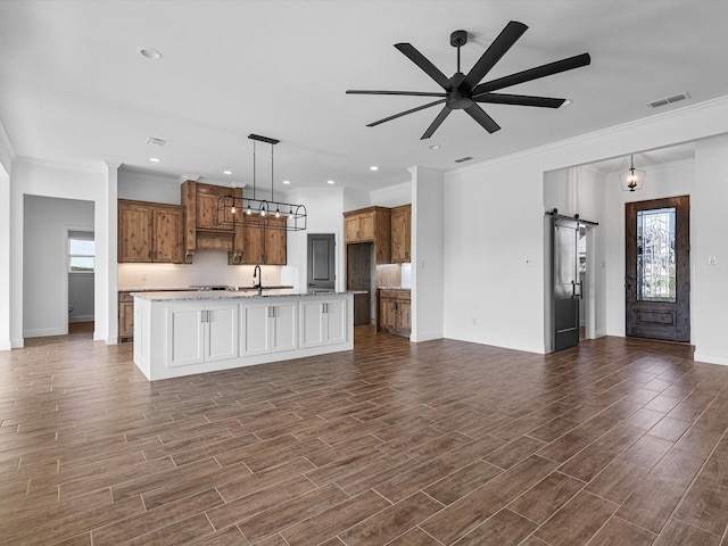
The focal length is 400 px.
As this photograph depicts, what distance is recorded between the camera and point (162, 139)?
5469mm

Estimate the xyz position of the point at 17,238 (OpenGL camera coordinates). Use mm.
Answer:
(-5553, 556, -6363)

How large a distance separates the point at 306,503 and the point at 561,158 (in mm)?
5467

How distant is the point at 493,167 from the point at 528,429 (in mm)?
4637

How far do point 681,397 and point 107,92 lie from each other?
21.1ft

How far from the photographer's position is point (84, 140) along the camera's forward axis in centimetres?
554

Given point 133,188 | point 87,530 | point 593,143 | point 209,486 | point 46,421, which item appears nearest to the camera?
point 87,530

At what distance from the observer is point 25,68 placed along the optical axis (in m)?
3.57

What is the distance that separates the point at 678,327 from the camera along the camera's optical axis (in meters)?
6.70

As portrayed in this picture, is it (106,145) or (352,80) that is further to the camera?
(106,145)

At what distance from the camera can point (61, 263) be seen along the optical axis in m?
7.90

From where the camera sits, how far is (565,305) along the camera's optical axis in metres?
6.32

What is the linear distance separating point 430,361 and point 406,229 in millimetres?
3183

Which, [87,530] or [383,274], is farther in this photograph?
[383,274]

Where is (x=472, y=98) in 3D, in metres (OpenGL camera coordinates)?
(0.84, 1.36, -3.08)

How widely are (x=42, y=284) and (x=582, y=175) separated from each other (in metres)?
10.3

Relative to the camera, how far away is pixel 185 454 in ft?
8.79

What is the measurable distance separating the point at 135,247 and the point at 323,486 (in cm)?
654

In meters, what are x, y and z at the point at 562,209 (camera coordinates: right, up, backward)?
(3.23, 1.03, -6.45)

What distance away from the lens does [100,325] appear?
23.1 feet

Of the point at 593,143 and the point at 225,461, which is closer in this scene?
the point at 225,461

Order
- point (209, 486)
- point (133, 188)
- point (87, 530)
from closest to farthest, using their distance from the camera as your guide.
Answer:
point (87, 530), point (209, 486), point (133, 188)

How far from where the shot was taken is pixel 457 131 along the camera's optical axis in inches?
201
